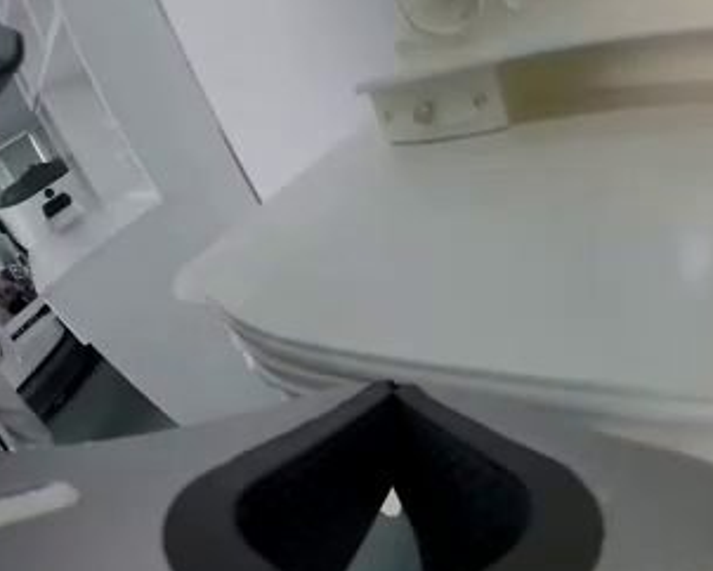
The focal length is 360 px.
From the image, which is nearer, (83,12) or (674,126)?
(674,126)

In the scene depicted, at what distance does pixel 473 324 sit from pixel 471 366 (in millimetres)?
28

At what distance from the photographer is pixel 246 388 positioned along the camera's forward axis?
1073 millimetres

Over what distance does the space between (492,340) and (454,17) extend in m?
0.42

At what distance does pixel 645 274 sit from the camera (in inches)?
6.09

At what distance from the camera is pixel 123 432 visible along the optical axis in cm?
135.5

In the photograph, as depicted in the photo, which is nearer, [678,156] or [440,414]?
[440,414]

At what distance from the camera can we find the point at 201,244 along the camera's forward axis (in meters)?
0.91

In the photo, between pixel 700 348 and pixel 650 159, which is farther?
pixel 650 159

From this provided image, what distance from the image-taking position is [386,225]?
30.4 centimetres

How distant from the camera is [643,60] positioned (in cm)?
27.5

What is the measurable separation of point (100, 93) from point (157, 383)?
0.70m

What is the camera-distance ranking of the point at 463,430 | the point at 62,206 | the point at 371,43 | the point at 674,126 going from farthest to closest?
1. the point at 62,206
2. the point at 371,43
3. the point at 674,126
4. the point at 463,430

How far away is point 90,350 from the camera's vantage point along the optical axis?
1828mm

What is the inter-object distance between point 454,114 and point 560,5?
0.19 metres

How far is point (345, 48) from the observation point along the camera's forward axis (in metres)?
0.52

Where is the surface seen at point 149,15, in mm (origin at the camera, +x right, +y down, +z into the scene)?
(-537, -636, 666)

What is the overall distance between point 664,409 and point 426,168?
307 mm

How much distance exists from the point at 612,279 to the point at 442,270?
4.12 inches

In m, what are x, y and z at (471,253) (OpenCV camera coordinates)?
(0.077, -0.020, 0.231)

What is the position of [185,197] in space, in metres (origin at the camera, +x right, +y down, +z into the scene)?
(-0.440, -0.212, 0.853)

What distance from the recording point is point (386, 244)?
0.929 feet

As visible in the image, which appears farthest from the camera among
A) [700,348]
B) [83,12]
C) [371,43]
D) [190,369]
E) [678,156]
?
[190,369]
